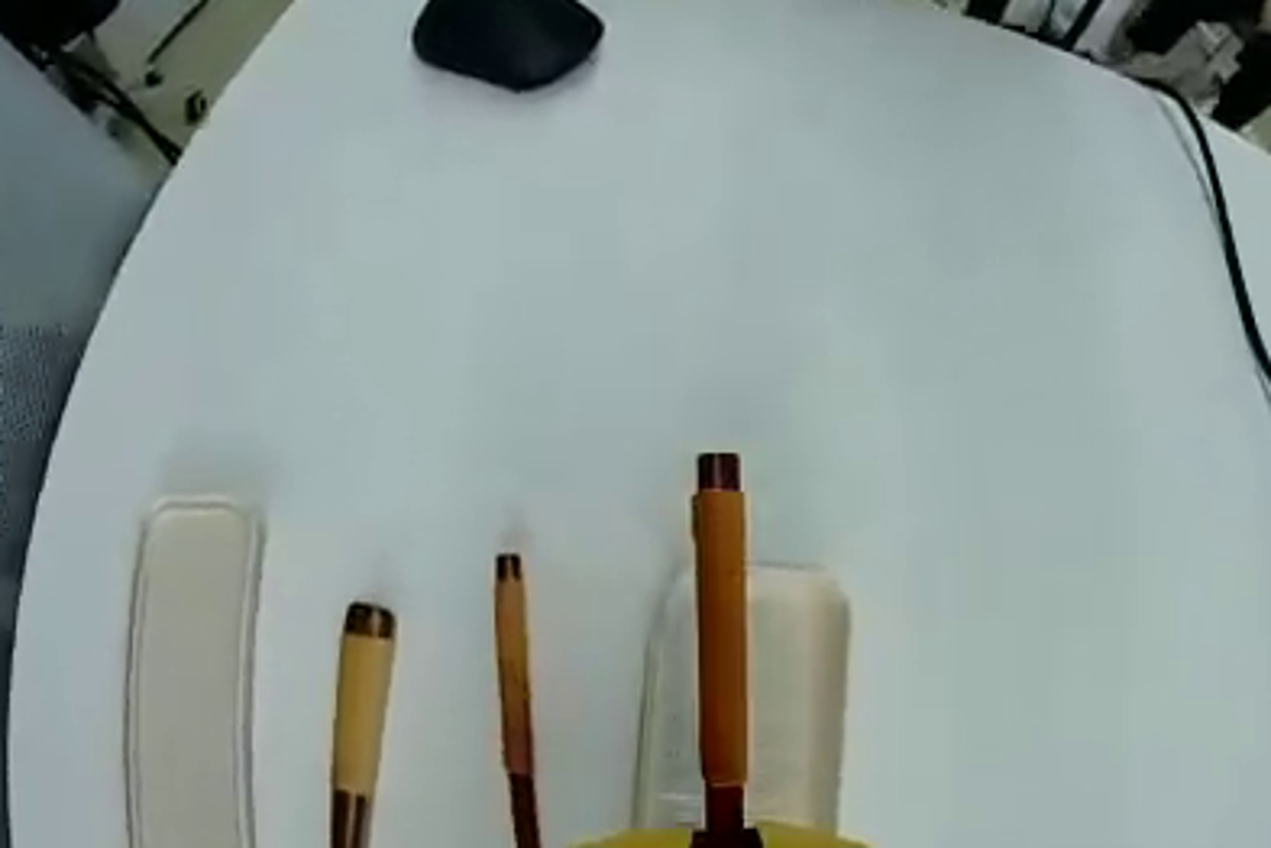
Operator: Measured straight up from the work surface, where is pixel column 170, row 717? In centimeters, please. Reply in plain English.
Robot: It's 0 cm up.
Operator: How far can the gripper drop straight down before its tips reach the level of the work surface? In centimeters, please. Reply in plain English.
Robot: I'd estimate 6 cm.
